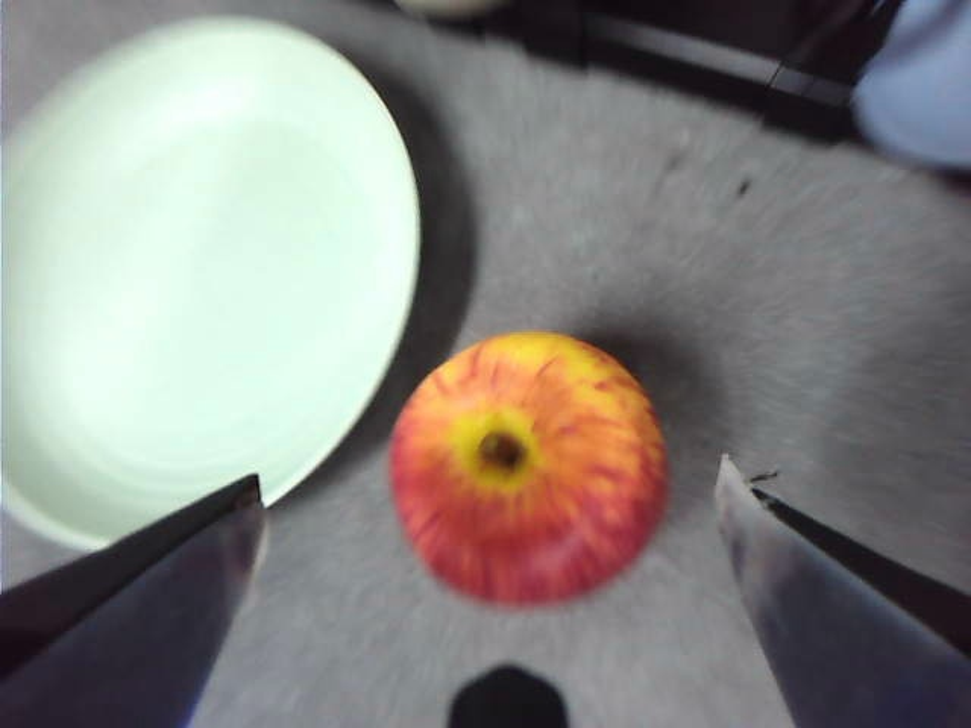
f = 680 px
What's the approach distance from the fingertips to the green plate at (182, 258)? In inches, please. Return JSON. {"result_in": 6.0}
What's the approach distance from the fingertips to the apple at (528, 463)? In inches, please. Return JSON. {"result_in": 1.1}
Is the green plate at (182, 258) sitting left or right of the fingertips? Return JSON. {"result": "left"}
